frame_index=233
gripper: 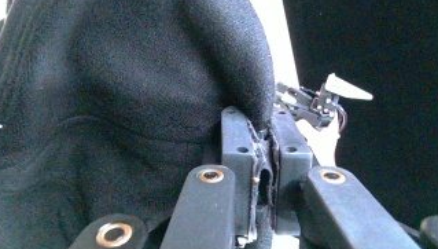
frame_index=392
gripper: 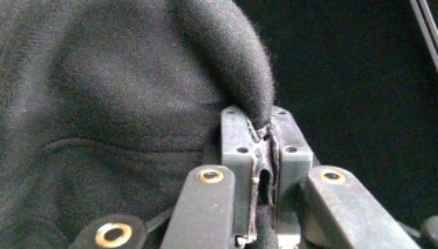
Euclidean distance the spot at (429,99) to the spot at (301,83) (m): 0.414
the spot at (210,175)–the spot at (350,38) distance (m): 1.054
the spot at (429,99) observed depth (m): 0.891
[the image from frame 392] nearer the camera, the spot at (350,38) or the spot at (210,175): spot at (210,175)
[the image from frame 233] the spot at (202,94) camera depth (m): 0.122
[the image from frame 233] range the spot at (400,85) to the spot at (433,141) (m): 0.232
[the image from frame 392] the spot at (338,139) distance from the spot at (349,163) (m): 0.095
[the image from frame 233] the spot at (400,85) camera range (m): 1.096
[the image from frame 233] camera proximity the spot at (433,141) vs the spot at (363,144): spot at (433,141)
